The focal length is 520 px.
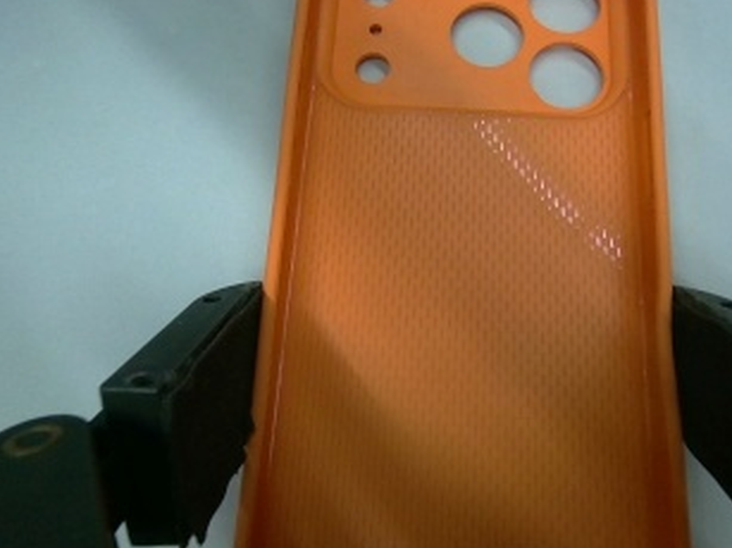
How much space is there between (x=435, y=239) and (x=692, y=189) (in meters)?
0.060

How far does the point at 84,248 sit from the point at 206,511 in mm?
69

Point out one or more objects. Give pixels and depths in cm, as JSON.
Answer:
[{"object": "orange case", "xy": [466, 287], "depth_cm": 8.9}]

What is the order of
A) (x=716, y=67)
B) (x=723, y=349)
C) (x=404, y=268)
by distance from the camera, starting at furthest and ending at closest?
(x=716, y=67) > (x=404, y=268) > (x=723, y=349)

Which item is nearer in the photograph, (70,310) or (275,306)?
(275,306)

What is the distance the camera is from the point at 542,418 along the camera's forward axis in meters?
0.082

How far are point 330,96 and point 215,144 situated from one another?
3.2 cm

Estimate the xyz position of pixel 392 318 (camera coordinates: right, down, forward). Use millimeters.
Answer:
(5, 8, 89)

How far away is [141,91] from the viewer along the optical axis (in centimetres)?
12.3

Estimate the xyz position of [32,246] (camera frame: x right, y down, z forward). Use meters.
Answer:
(-0.070, -0.006, 0.116)

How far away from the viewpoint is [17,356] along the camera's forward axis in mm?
109

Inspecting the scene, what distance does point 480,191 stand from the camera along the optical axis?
0.306ft

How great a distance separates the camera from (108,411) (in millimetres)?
60

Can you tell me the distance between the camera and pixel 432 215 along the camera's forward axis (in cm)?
9.3

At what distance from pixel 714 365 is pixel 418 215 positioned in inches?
2.05

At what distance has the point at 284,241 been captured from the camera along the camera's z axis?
9.1cm

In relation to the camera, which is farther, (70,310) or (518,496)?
(70,310)

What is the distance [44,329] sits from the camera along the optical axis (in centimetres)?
11.0
